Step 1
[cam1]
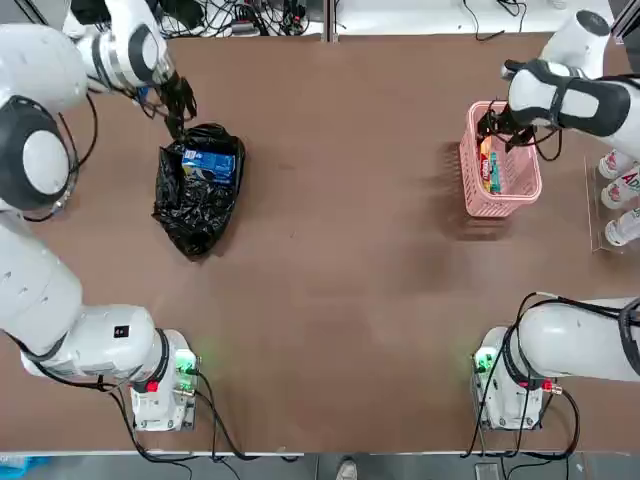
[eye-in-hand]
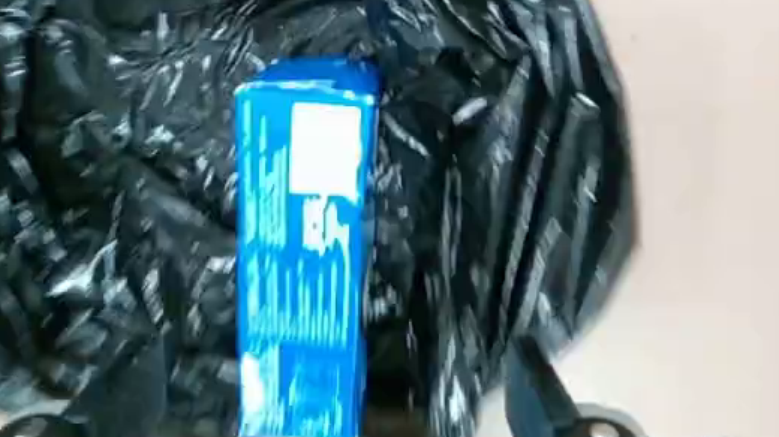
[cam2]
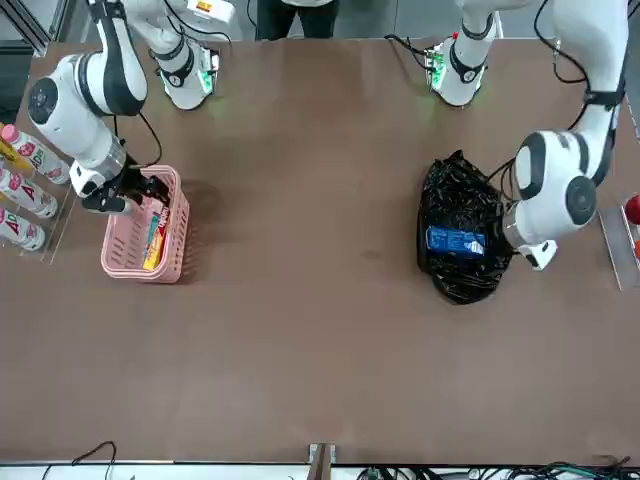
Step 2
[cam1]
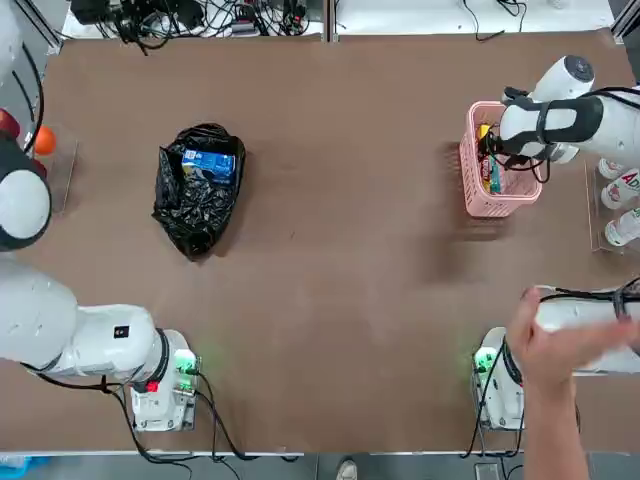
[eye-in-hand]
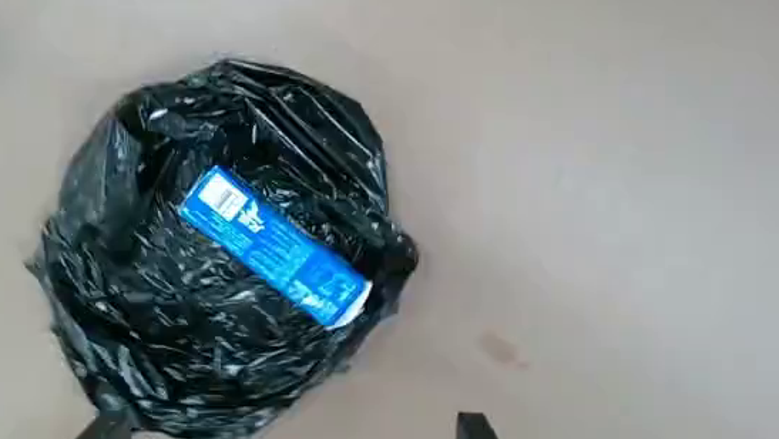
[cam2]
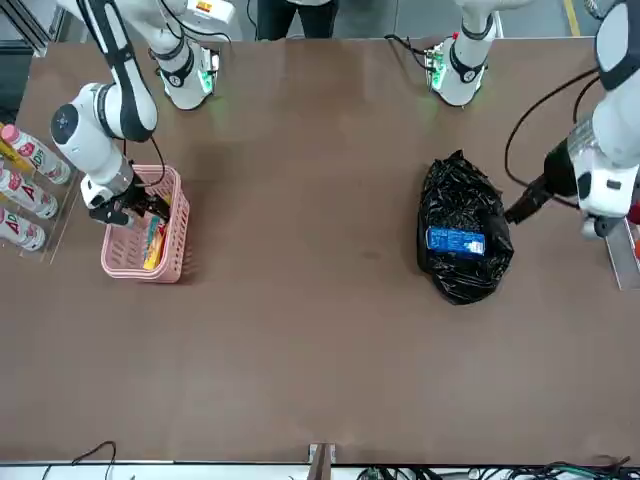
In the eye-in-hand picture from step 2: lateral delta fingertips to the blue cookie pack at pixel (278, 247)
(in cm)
Close to 3.9 centimetres to the left.
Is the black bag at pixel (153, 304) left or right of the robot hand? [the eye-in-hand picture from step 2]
Left, as far as I can tell.
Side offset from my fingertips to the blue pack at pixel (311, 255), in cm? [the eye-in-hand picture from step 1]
Roughly 1.8 centimetres to the left.
